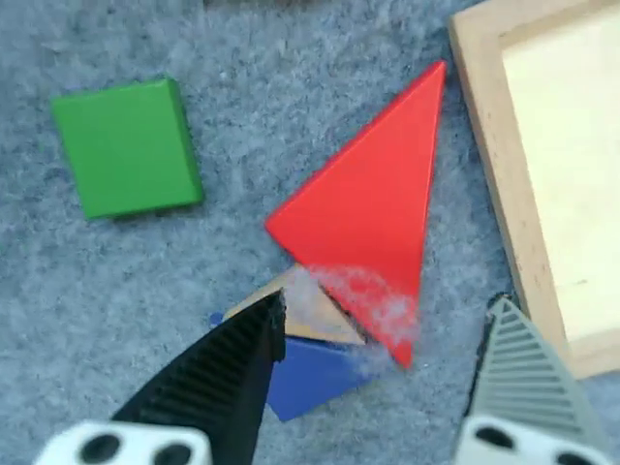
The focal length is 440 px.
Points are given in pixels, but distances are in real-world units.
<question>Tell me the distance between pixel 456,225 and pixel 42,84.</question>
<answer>~131mm.</answer>
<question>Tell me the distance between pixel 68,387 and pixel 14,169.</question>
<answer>~82mm.</answer>
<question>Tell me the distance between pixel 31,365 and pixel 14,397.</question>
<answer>~19mm.</answer>
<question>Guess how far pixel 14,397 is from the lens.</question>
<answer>~168mm.</answer>
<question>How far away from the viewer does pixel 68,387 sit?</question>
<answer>~164mm.</answer>
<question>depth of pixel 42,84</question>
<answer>~128mm.</answer>
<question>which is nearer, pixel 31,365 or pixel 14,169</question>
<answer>Pixel 14,169.</answer>
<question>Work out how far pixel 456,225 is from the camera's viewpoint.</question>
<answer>~137mm.</answer>
